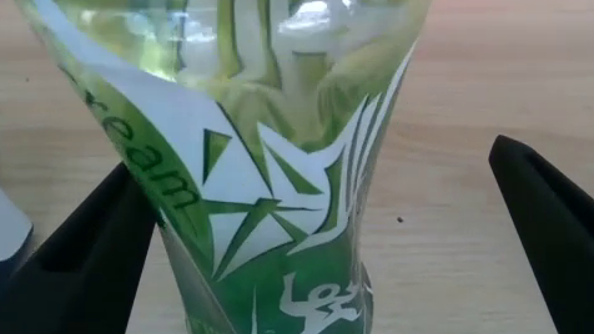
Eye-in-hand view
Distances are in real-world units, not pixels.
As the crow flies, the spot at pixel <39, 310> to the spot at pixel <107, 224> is 2 centimeters.
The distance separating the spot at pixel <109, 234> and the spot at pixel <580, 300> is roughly 10 centimeters.
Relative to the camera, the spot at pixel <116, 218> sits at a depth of 9 centimeters.
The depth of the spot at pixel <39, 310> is 7 centimeters.
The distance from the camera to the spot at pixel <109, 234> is 8 centimeters.
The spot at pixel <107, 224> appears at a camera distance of 9 centimeters.
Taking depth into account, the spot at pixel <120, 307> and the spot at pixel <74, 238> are 2 centimeters apart.
